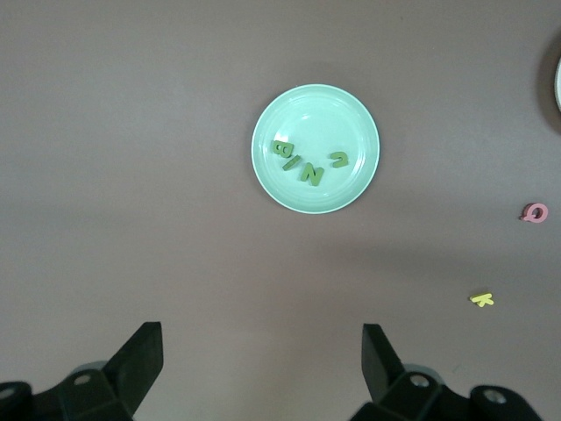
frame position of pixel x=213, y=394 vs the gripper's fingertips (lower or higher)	Lower.
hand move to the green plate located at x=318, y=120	66 mm to the right, then 177 mm up, then 393 mm forward.
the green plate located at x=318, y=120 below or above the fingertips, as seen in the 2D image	Above.
